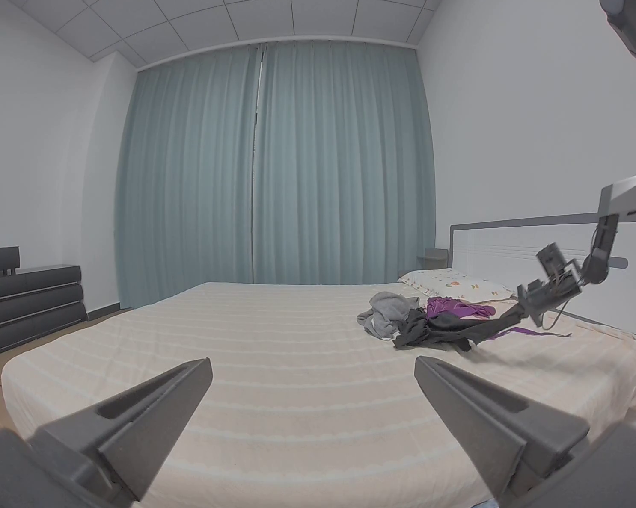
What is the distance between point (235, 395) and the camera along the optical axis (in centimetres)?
40.5

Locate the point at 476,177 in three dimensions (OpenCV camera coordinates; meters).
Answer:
(1.122, -0.540, 1.321)

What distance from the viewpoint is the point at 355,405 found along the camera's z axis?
0.389 metres

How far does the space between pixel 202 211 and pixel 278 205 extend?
0.731m

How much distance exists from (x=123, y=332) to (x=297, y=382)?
2.186 feet

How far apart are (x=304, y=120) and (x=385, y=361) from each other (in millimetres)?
2034

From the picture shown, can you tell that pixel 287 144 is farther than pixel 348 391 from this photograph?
Yes

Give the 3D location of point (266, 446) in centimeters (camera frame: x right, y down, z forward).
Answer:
(-8.2, 31.0, 28.2)

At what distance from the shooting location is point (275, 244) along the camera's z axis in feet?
6.323

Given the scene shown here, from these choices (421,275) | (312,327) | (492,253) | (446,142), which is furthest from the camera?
(446,142)

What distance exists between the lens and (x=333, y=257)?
1946 mm

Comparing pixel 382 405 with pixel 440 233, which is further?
pixel 440 233

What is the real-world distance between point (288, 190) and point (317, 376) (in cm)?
166.6

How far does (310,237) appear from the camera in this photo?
6.333 ft

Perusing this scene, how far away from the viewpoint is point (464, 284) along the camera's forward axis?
106.2cm

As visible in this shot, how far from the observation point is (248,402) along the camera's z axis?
1.277 feet

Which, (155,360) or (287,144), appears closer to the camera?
(155,360)

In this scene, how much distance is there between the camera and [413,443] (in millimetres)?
277

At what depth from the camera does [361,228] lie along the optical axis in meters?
1.935

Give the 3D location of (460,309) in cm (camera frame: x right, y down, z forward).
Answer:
(52.0, 20.1, 71.1)

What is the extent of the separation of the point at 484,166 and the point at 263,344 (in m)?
1.658

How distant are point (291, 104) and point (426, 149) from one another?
1.360 m

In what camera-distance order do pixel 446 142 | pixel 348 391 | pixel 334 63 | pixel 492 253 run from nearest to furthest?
pixel 348 391 < pixel 492 253 < pixel 446 142 < pixel 334 63
